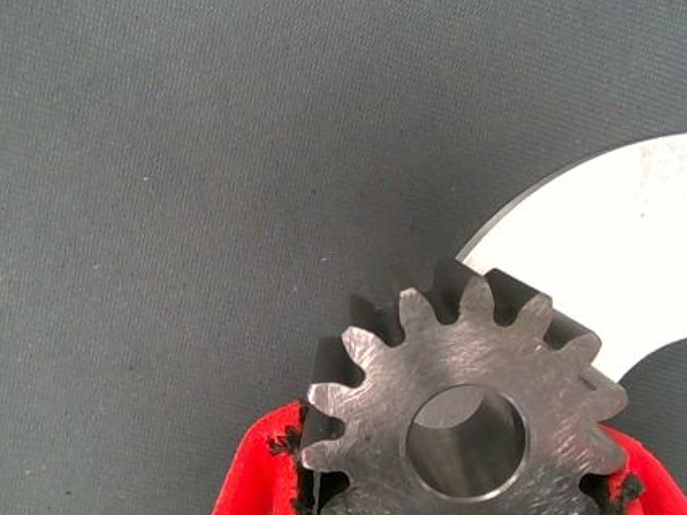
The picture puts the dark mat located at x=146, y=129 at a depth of 127 mm.
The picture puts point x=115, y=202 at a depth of 128 mm.
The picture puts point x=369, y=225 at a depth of 130 mm.
